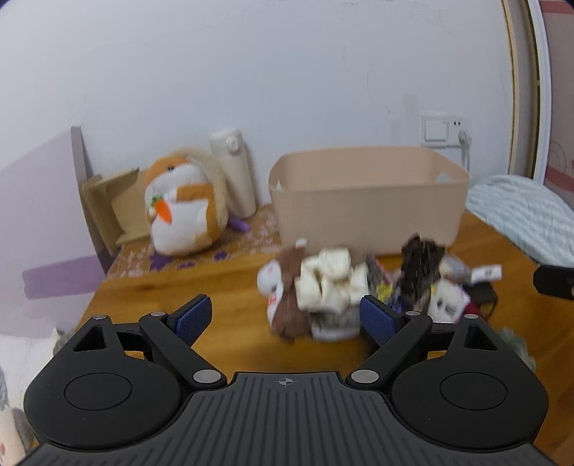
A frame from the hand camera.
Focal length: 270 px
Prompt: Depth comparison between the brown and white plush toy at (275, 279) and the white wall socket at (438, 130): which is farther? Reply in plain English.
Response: Of the brown and white plush toy at (275, 279) and the white wall socket at (438, 130), the one with the larger depth is the white wall socket.

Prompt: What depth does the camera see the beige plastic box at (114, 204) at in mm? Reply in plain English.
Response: The beige plastic box at (114, 204) is at a depth of 519 millimetres.

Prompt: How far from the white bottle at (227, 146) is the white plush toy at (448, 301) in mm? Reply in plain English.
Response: Going straight from the white plush toy at (448, 301) to the white bottle at (227, 146) covers 428 millimetres.

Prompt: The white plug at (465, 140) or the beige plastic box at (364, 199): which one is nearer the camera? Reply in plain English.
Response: Comparing the white plug at (465, 140) and the beige plastic box at (364, 199), the smaller distance from the camera belongs to the beige plastic box.

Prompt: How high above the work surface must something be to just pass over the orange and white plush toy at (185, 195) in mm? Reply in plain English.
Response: The top of the orange and white plush toy at (185, 195) is 163 millimetres above the work surface.

